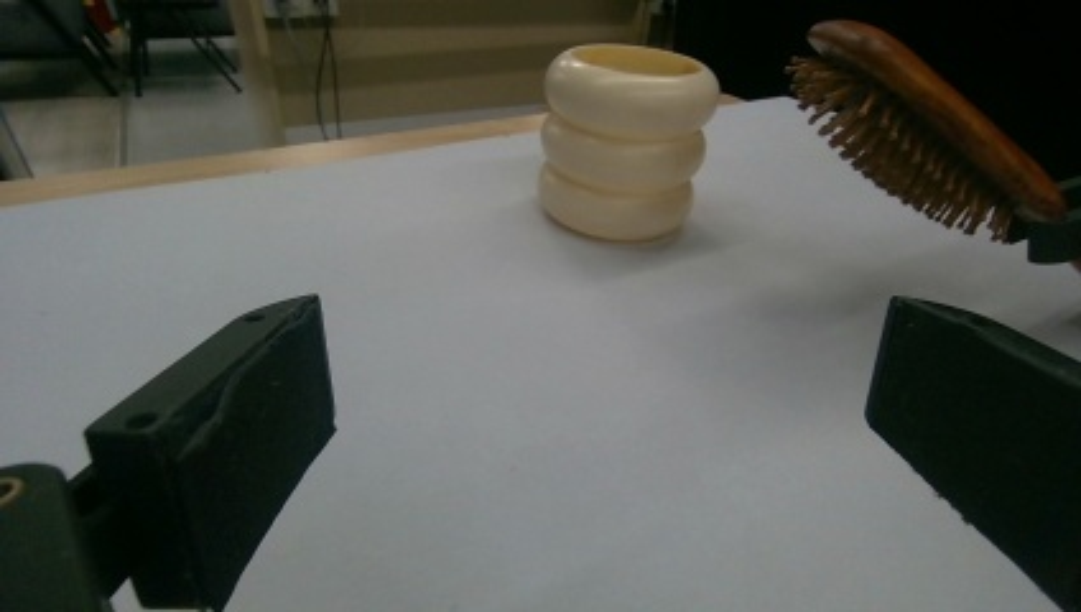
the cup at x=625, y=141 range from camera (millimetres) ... 311
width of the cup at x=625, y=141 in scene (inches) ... 4
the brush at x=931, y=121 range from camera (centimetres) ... 23
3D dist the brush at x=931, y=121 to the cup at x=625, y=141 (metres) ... 0.14
